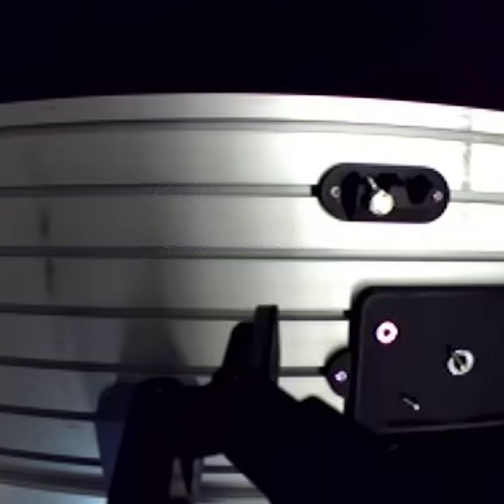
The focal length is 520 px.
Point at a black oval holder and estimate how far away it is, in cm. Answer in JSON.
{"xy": [346, 192], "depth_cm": 39.2}
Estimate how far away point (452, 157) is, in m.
0.405
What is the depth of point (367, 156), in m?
0.398
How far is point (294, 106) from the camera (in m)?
0.385
